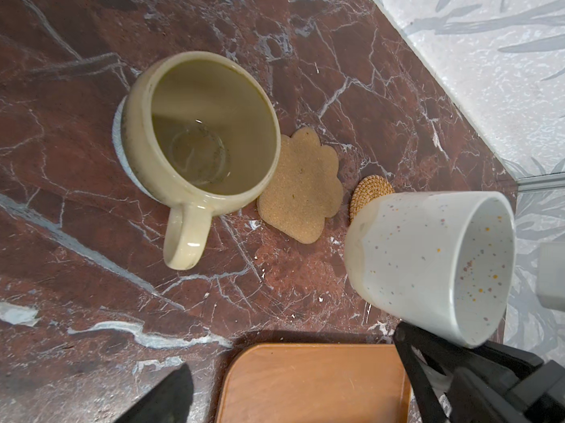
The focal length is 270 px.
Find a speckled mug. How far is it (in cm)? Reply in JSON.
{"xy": [430, 245], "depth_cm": 15.5}
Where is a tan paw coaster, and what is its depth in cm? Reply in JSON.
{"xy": [301, 198], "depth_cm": 31.6}
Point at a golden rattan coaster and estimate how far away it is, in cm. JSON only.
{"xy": [374, 187], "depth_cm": 39.6}
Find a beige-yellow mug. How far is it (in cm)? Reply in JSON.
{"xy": [197, 138], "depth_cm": 24.2}
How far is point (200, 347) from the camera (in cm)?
25.3
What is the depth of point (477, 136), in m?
0.619
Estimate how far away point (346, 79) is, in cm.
37.0
